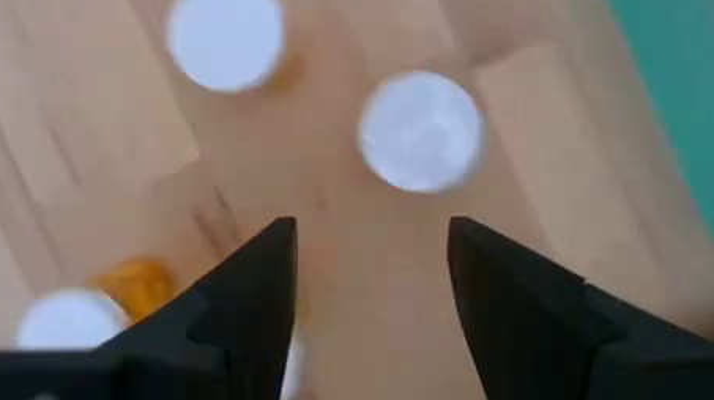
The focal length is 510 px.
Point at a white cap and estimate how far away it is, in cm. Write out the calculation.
Position in the image: (227, 14)
Edge pixels: (166, 33), (282, 33)
Size in pixels = 282 − 166 = 116 px
True size ≈ 4.5 cm
Depth = focal length × true size / size in pixels = 510 × 4.5 / 116 = 19.8 cm
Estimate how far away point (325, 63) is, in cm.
25.2
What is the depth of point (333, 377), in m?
0.251
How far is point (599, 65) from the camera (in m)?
0.244
